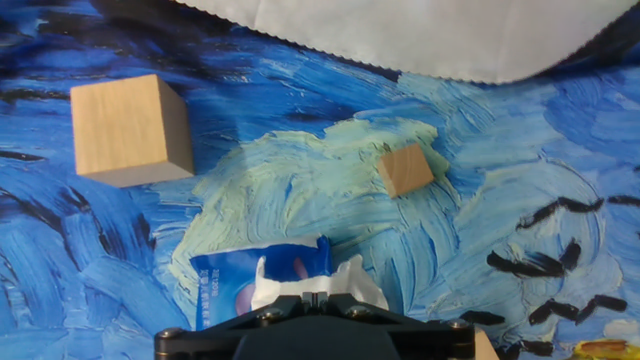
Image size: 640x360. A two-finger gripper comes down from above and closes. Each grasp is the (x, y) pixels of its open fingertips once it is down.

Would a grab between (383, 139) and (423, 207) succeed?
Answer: Yes

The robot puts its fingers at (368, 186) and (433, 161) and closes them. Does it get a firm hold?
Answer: Yes

